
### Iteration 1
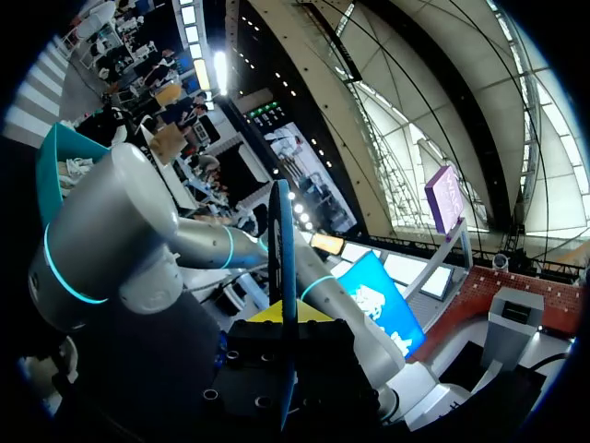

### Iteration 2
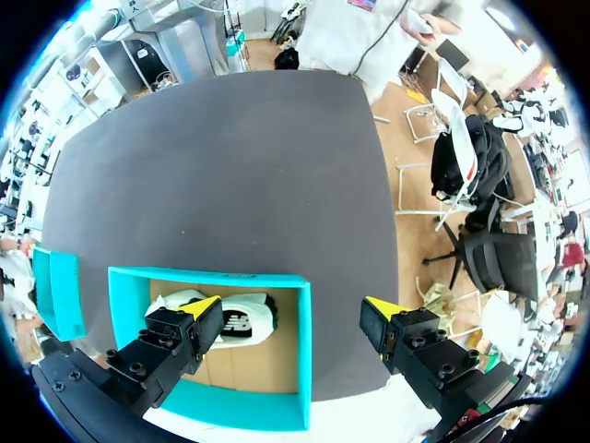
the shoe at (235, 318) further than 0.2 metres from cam yes
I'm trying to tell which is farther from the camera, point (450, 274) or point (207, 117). point (450, 274)
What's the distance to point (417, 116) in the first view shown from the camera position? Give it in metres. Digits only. 3.83
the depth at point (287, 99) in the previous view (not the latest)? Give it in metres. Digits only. 6.09
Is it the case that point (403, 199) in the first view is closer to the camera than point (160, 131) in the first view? no
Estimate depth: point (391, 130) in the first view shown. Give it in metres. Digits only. 4.98
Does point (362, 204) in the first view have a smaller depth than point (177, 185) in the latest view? no
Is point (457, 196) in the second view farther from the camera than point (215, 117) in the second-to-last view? no
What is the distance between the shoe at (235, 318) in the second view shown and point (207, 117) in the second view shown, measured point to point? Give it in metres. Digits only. 0.52
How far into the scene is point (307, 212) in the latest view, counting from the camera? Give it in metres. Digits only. 0.42
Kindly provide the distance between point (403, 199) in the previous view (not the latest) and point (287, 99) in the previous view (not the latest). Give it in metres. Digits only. 5.41
